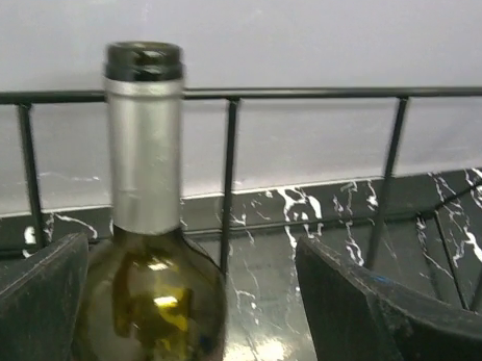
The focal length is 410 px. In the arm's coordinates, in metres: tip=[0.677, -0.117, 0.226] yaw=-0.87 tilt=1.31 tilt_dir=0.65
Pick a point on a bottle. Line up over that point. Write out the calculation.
Bottle: pixel (149, 328)
Going straight down, the gripper lands at: (183, 259)
Error right in the picture ~ -0.012 m
Error up in the picture ~ -0.027 m
Picture right, in the arm's axes = (cos(yaw), sin(yaw)) = (cos(-0.87), sin(-0.87)) = (0.645, -0.764)
Picture up, in the arm's axes = (-sin(yaw), cos(yaw)) = (0.764, 0.645)
Move = error right * picture right + error up * picture up = -0.012 * (0.645, -0.764) + (-0.027) * (0.764, 0.645) = (-0.028, -0.008) m
Goal = tip + move = (0.677, -0.117) + (-0.028, -0.008) = (0.649, -0.125) m
Distance to move = sqrt((-0.028)**2 + (-0.008)**2) = 0.029 m
Lined up already (within 0.02 m)? 0.029 >= 0.02, so no
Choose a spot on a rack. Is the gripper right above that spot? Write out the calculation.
Rack: pixel (24, 101)
Going straight down, the gripper lands at: (183, 259)
Error right in the picture ~ -0.065 m
Error up in the picture ~ 0.051 m
Picture right, in the arm's axes = (cos(yaw), sin(yaw)) = (cos(-0.87), sin(-0.87)) = (0.645, -0.764)
Picture up, in the arm's axes = (-sin(yaw), cos(yaw)) = (0.764, 0.645)
Move = error right * picture right + error up * picture up = -0.065 * (0.645, -0.764) + 0.051 * (0.764, 0.645) = (-0.003, 0.083) m
Goal = tip + move = (0.677, -0.117) + (-0.003, 0.083) = (0.674, -0.034) m
Distance to move = sqrt((-0.003)**2 + 0.083**2) = 0.083 m
Lined up (within 0.02 m)? 0.083 >= 0.02, so no
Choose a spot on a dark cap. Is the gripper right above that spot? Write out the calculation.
Dark cap: pixel (133, 61)
Going straight down, the gripper lands at: (183, 259)
Error right in the picture ~ -0.025 m
Error up in the picture ~ 0.046 m
Picture right, in the arm's axes = (cos(yaw), sin(yaw)) = (cos(-0.87), sin(-0.87)) = (0.645, -0.764)
Picture up, in the arm's axes = (-sin(yaw), cos(yaw)) = (0.764, 0.645)
Move = error right * picture right + error up * picture up = -0.025 * (0.645, -0.764) + 0.046 * (0.764, 0.645) = (0.019, 0.049) m
Goal = tip + move = (0.677, -0.117) + (0.019, 0.049) = (0.696, -0.068) m
Distance to move = sqrt(0.019**2 + 0.049**2) = 0.053 m
Lined up (within 0.02 m)? 0.053 >= 0.02, so no
